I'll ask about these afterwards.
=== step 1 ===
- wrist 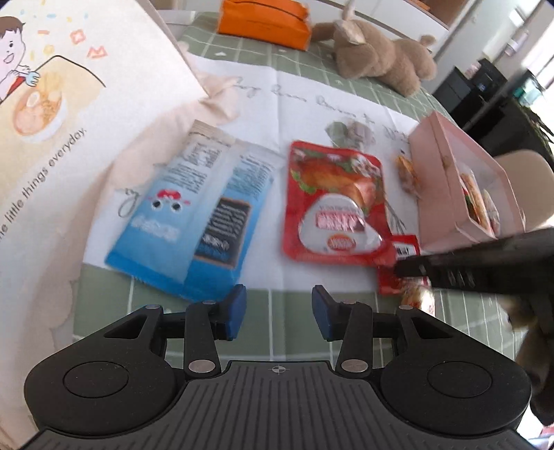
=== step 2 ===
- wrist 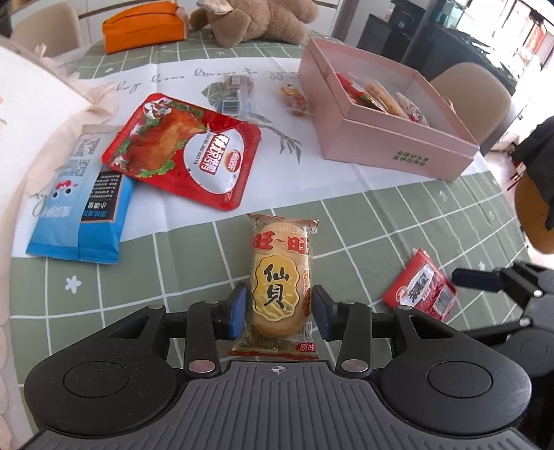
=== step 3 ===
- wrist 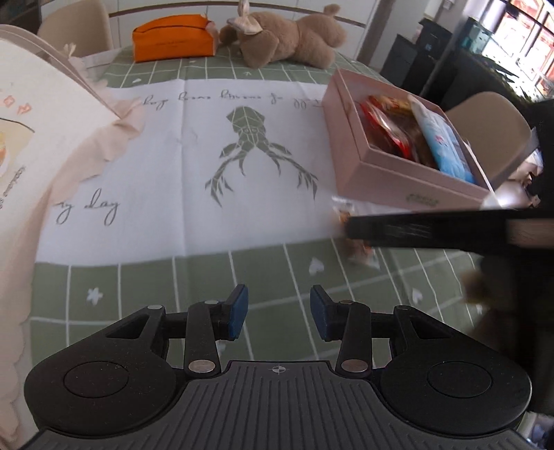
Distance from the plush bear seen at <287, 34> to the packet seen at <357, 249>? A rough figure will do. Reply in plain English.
Around 15 inches, point to point.
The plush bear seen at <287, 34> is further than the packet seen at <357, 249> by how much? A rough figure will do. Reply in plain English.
It's 5 inches deeper.
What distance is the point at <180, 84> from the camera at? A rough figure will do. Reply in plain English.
Roughly 13 inches from the viewpoint.
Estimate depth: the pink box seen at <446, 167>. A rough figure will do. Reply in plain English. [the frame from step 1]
The camera is 9 inches from the pink box seen at <446, 167>.
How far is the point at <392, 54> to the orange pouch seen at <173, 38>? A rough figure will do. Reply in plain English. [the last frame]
The distance is about 86 inches.
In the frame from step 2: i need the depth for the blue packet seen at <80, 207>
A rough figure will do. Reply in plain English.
Close to 6 inches.
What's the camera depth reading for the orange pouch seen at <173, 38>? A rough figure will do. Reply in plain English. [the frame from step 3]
That's 13 inches.
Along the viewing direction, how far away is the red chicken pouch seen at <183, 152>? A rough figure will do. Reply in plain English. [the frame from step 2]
About 8 inches.
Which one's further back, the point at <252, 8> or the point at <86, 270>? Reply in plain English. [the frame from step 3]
The point at <252, 8> lies farther out.
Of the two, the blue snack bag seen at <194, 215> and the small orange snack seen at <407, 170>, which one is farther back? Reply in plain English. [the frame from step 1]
The small orange snack is deeper.
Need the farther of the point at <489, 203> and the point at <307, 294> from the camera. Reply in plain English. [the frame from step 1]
Farther: the point at <489, 203>
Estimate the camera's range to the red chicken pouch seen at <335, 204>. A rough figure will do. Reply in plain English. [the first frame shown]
About 8 inches.
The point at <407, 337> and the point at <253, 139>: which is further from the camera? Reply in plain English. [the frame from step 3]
The point at <253, 139> is deeper.
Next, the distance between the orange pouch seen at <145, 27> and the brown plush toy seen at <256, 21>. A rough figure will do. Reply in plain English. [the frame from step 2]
8 inches
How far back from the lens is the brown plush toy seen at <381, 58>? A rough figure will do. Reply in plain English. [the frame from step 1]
It's 13 inches away.
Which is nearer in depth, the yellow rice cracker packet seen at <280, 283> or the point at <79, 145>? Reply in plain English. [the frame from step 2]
The yellow rice cracker packet seen at <280, 283> sits closer.
